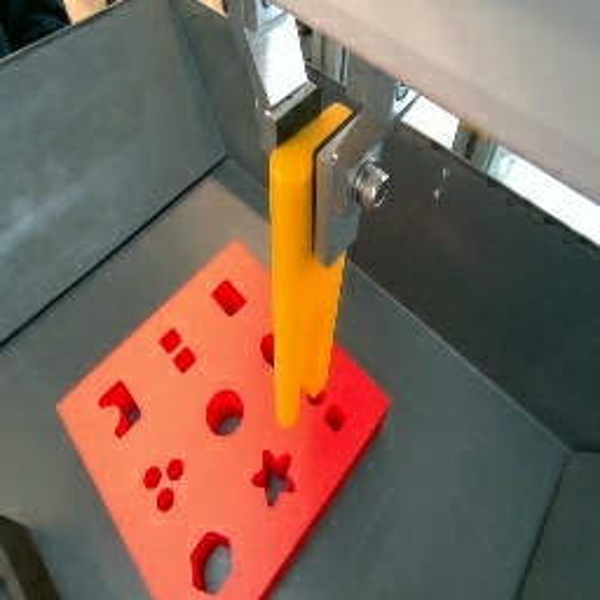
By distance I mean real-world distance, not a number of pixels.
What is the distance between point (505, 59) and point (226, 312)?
1.275 feet

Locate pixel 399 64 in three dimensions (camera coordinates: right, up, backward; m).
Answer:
(0.022, 0.036, -0.075)

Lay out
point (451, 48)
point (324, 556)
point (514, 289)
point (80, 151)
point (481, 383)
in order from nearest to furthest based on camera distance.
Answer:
point (451, 48) → point (324, 556) → point (514, 289) → point (481, 383) → point (80, 151)

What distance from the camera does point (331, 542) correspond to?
0.340 m

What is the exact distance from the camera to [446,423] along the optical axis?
0.391 m

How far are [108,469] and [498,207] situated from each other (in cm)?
40.2

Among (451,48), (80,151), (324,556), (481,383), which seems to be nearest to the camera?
(451,48)

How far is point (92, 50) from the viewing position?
0.467 meters

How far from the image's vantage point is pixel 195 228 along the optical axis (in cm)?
51.7

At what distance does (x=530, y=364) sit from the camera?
37.4cm

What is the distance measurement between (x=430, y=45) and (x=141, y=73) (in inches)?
20.98

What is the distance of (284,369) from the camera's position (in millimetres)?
198

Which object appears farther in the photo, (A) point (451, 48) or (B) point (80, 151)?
(B) point (80, 151)

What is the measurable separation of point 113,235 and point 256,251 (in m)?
0.195

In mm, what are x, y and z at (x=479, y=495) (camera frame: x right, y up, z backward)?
(184, -145, -358)

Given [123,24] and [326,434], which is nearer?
[326,434]

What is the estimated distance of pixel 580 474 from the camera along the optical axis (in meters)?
0.349

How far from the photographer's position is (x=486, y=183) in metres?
0.350

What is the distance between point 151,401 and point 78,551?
0.121m

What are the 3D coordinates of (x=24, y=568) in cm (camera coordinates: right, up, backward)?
(-21.9, -16.4, -29.6)

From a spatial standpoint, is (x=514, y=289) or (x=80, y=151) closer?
(x=514, y=289)

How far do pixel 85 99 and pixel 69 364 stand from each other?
0.835ft

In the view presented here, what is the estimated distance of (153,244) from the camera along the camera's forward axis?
503mm
